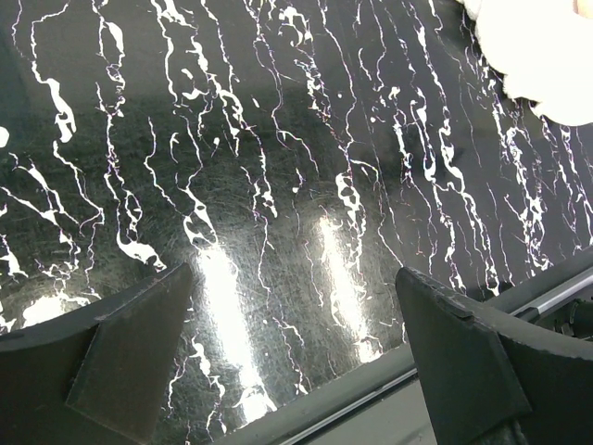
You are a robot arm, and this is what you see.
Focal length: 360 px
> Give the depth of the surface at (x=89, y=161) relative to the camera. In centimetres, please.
The surface at (x=89, y=161) sits about 29.2 cm away.
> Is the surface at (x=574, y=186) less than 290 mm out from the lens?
No
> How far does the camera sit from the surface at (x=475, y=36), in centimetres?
The surface at (x=475, y=36) sits about 52.0 cm away.
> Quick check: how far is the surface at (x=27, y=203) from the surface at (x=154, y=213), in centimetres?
approx 9.1 cm
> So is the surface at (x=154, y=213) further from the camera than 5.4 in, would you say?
Yes
